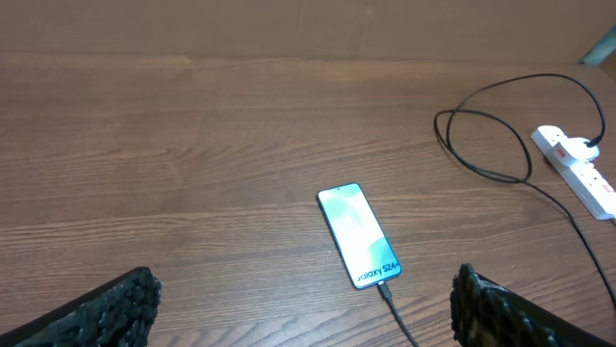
How deep is the phone @ (364, 247) relative to the fingertips, in the gripper's pointing direction?
(1) 29.3 cm
(2) 43.6 cm
(3) 19.6 cm
(4) 64.9 cm
1
Which way is the phone @ (364, 247) from the fingertips, left or right, and how far?
(1) left by 8.1 cm
(2) right by 8.1 cm
2
